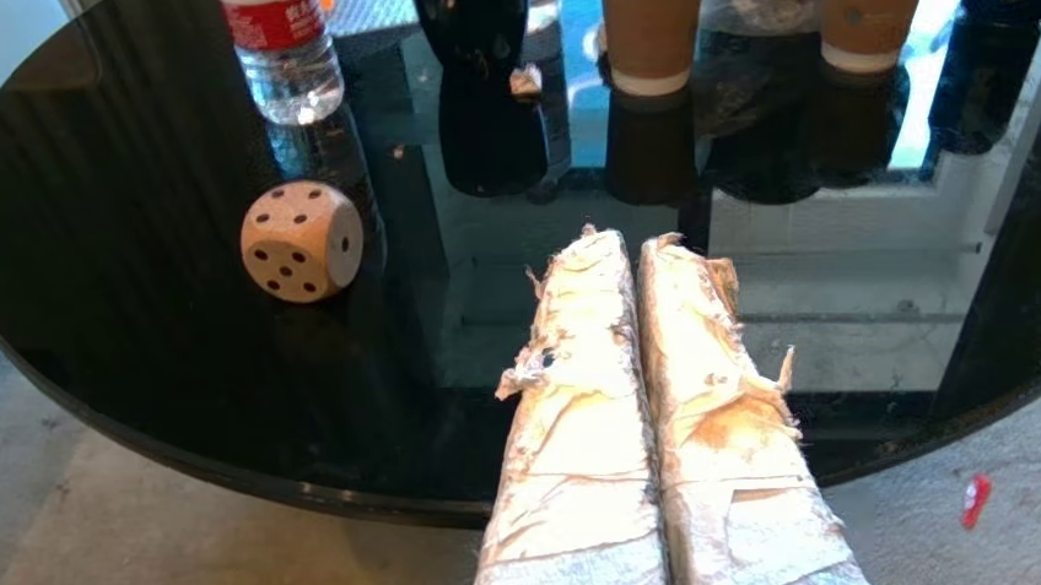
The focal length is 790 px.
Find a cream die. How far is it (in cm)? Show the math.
Location: (302, 242)
Edge pixels: (301, 180), (301, 303)
Size in the image = 303 - 180 = 123 px
Real size ~ 6.9 cm
Depth = focal length * real size / size in the image = 790 * 6.9 / 123 = 44.3 cm
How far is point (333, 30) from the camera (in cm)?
69.8
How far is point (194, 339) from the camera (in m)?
0.435
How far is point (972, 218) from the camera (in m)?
0.471
